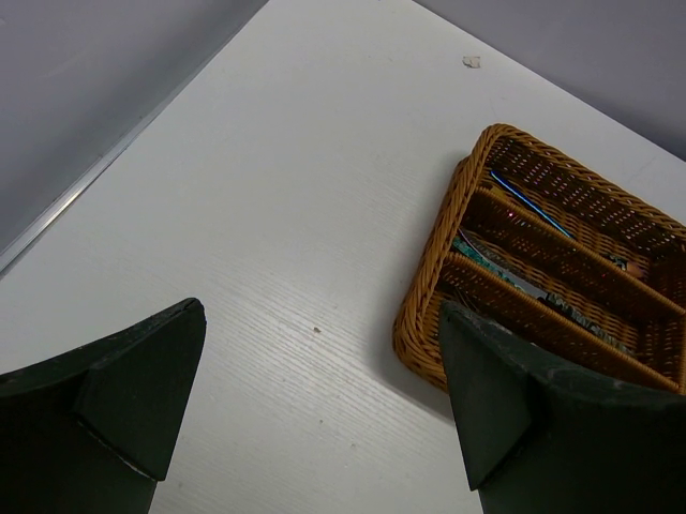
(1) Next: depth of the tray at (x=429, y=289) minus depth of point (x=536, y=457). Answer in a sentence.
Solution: In this image, the tray at (x=429, y=289) is behind point (x=536, y=457) by roughly 288 mm.
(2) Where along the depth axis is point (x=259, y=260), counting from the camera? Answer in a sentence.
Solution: Along the camera's viewing axis, point (x=259, y=260) is 402 mm out.
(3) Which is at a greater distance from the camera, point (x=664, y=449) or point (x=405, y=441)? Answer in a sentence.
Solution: As for point (x=664, y=449) and point (x=405, y=441), the farther away is point (x=405, y=441).
